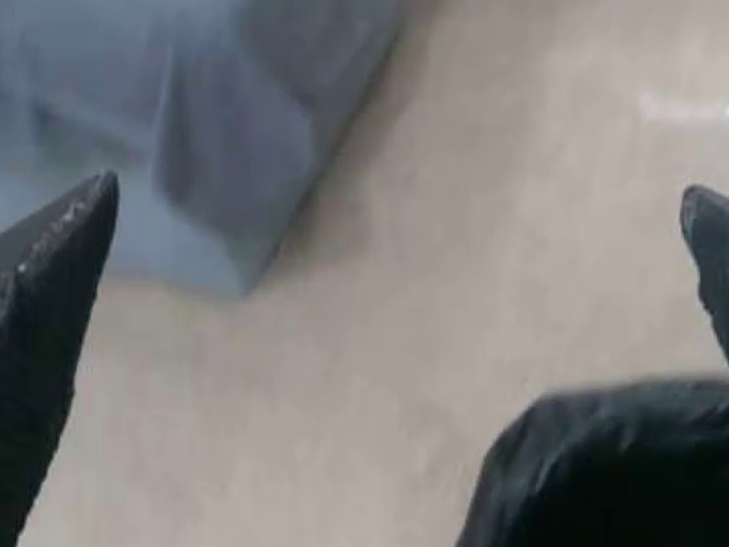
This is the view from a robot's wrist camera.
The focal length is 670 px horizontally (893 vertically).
Give me the depth of point (144,19). (in centimeters) Answer: 62.1 cm
Judging from the image, how far is the liner @ (653,521) from point (144,19), in centimeters? Answer: 52.6 cm
Could you work out the distance between point (616,457) and point (367,33), in centimeters? Answer: 62.9 cm
Do you think the liner @ (653,521) or point (367,33) is closer to the camera? Answer: the liner @ (653,521)
Point (616,457) is how far from the camera, in centimeters? Answer: 31.2 cm
Give the depth of point (413,469) relative to the camera. (in centimeters) Answer: 61.2 cm
Estimate how far from the lens point (579,265) is. (in centimeters) Answer: 70.9 cm
